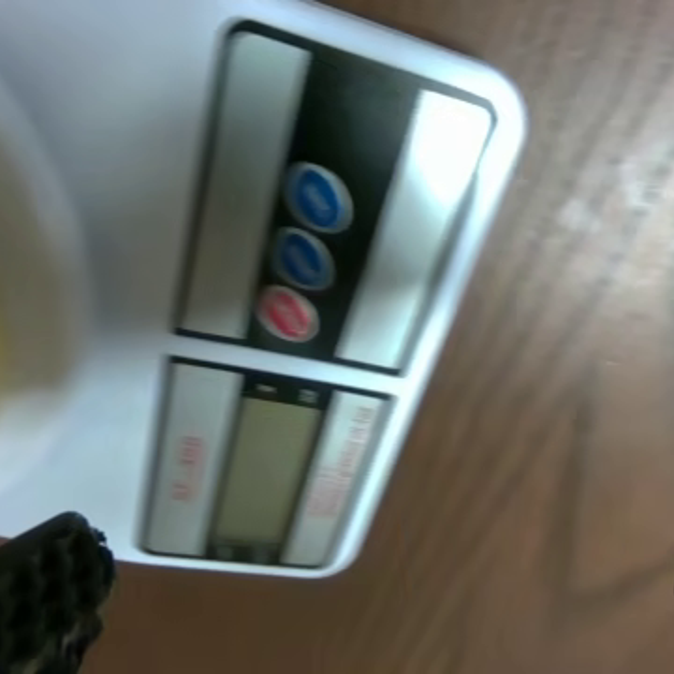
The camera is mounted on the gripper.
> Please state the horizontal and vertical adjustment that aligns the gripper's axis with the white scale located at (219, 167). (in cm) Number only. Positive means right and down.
(-3.5, -5.0)
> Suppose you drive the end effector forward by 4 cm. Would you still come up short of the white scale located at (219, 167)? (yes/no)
Yes.
